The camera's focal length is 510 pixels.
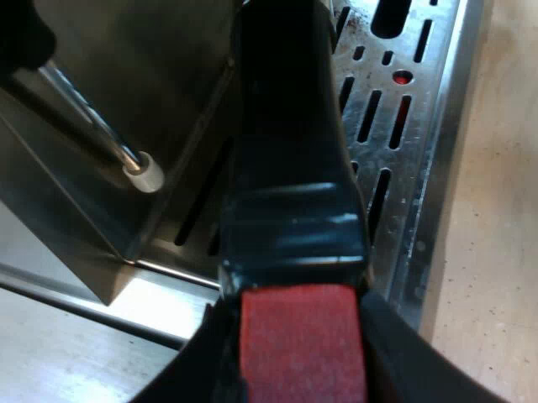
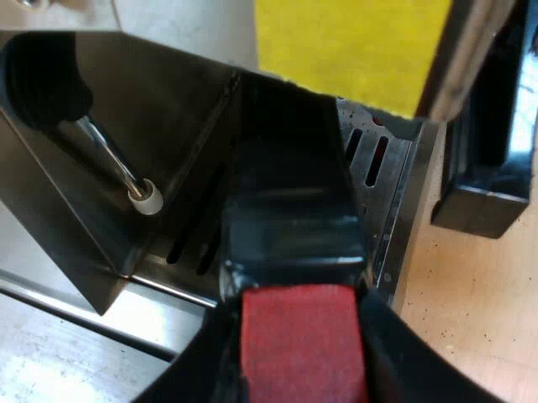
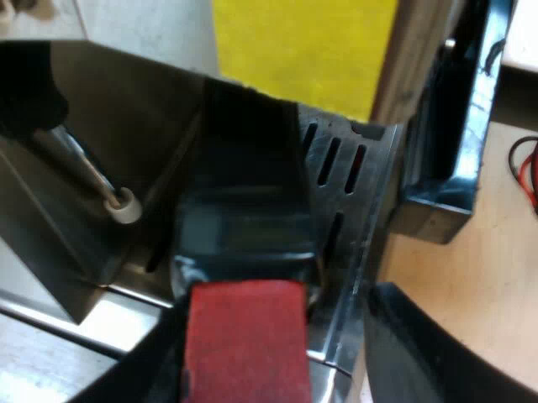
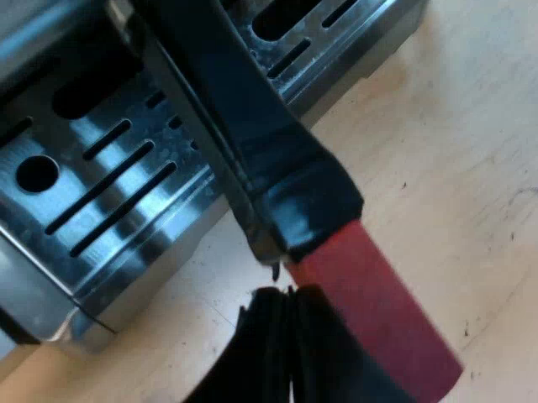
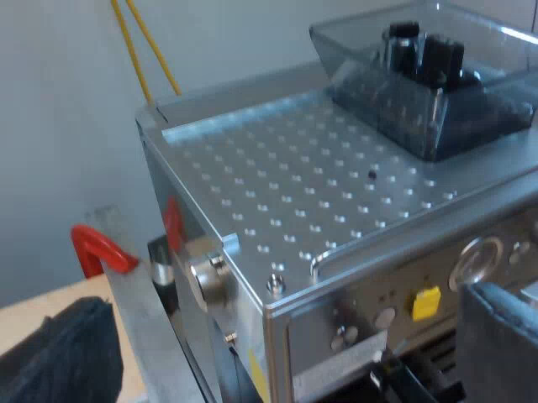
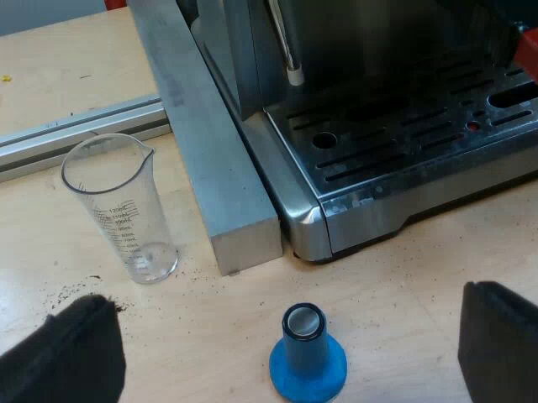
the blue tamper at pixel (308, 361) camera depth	30cm.
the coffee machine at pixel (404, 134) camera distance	39cm.
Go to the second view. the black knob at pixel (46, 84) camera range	14cm.
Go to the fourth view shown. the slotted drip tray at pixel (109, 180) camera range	25cm.
